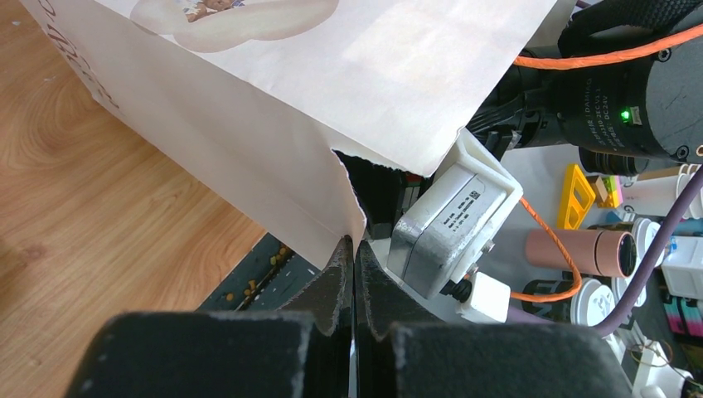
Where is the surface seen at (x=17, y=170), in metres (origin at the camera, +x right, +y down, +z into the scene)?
(-0.237, -0.022, 0.247)

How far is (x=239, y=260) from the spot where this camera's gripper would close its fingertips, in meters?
0.214

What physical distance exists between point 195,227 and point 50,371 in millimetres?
138

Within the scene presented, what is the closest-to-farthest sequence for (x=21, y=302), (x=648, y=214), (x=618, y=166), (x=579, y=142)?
(x=579, y=142) < (x=21, y=302) < (x=618, y=166) < (x=648, y=214)

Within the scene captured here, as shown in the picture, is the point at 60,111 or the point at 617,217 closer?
the point at 60,111

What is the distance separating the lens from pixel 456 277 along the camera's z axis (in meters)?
0.132

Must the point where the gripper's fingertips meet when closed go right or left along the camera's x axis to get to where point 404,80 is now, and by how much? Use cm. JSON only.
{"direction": "right", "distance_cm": 1.8}

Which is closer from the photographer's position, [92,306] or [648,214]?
[92,306]

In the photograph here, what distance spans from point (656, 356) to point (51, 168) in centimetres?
105.4

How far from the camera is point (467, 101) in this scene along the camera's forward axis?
123 mm

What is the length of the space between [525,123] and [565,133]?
2.1 centimetres

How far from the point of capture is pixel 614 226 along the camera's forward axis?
62.4 cm

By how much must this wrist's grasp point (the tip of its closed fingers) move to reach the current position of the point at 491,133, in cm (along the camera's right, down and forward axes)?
(7.3, -5.4, 4.2)

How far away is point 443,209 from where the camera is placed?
0.133 metres

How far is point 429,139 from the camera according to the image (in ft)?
0.381

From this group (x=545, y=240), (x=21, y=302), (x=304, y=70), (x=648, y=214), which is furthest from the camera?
(x=648, y=214)

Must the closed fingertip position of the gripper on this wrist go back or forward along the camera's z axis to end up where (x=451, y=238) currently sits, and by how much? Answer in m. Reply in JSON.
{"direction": "back", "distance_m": 0.022}

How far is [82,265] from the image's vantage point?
265mm

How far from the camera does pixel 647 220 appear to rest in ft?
1.967

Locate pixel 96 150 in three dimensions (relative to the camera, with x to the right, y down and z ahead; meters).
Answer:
(-0.200, -0.040, 0.272)

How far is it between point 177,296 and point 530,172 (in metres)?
0.542

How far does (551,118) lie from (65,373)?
0.362 m

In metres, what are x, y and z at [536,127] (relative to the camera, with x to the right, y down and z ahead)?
(0.095, -0.040, 0.190)

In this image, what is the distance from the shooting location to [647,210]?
2.340 ft

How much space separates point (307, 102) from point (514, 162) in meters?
0.520

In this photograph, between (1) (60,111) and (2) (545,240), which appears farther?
(2) (545,240)

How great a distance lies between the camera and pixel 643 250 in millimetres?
579
